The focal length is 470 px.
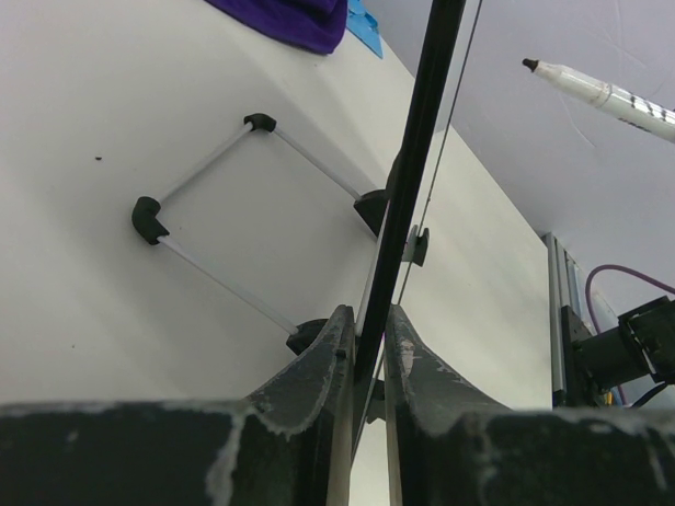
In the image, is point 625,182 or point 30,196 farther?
point 625,182

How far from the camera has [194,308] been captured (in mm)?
233

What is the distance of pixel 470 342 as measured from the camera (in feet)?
1.32

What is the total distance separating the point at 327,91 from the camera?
456 millimetres

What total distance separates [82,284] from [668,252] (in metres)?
0.85

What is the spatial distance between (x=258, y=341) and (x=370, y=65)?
17.36 inches

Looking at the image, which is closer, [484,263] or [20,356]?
[20,356]

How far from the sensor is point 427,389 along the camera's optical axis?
0.266 feet

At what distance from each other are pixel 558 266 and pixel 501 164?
19.2cm

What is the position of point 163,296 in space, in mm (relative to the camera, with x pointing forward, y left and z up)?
(225, 79, -20)

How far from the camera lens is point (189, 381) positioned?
21.2 cm

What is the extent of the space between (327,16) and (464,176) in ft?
0.85

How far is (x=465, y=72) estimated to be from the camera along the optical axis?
0.72 m

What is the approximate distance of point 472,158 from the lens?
693 millimetres

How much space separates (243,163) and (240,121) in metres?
0.04

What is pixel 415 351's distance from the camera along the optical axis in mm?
101

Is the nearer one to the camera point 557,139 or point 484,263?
point 484,263

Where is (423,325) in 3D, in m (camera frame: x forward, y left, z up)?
(0.365, -0.068, -0.057)

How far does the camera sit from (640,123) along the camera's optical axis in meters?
0.17

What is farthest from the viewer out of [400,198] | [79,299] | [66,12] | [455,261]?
[455,261]

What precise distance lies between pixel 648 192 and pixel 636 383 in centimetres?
32.0

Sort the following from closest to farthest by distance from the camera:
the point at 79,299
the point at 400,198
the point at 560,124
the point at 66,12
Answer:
the point at 400,198
the point at 79,299
the point at 66,12
the point at 560,124

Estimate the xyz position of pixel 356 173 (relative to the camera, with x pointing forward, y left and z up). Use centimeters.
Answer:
(41.4, -1.8, 6.9)
